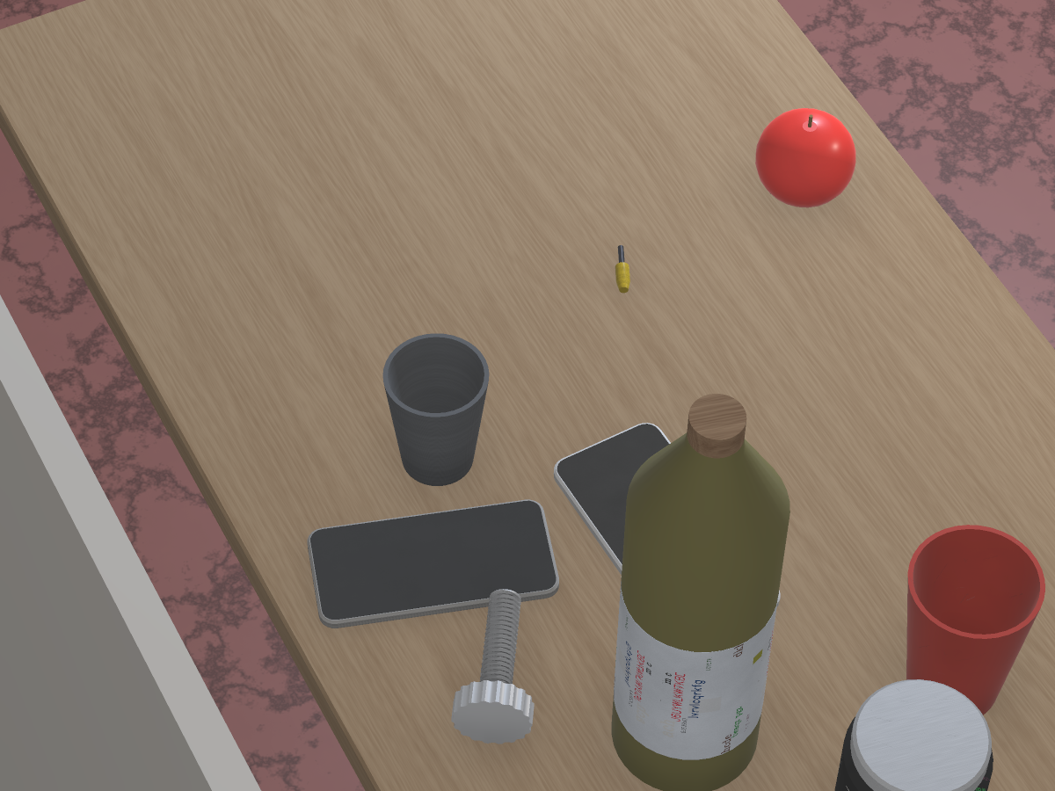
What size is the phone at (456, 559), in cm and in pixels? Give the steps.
Real size ~ 15.0 cm
Edge pixels: (313, 580), (551, 546)
Apparent size = sqrt((551 - 313)**2 + (580 - 546)**2) = 240 px
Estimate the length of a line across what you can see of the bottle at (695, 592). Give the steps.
Real size ~ 8.6 cm
Edge pixels: (621, 587), (777, 598)
Apparent size = sqrt((777 - 621)**2 + (598 - 587)**2) = 156 px
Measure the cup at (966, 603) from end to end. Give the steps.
Real size ~ 9.7 cm
Edge pixels: (931, 680), (1000, 531)
Apparent size = sqrt((1000 - 931)**2 + (680 - 531)**2) = 164 px
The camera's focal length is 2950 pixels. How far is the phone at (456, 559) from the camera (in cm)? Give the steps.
Depth = focal length * real size / apparent size = 2950 * 15.0 / 240 = 184.4 cm
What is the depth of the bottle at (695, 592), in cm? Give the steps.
Depth = focal length * real size / apparent size = 2950 * 8.6 / 156 = 162.6 cm
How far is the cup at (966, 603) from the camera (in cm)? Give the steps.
Depth = focal length * real size / apparent size = 2950 * 9.7 / 164 = 174.5 cm
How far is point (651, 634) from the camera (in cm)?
162.3
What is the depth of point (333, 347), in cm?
194.5
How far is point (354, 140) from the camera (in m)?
2.058
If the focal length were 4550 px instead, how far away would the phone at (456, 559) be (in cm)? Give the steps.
Depth = focal length * real size / apparent size = 4550 * 15.0 / 240 = 284.4 cm
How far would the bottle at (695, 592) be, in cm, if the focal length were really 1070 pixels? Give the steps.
Depth = focal length * real size / apparent size = 1070 * 8.6 / 156 = 59.0 cm
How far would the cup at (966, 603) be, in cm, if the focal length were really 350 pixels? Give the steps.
Depth = focal length * real size / apparent size = 350 * 9.7 / 164 = 20.7 cm
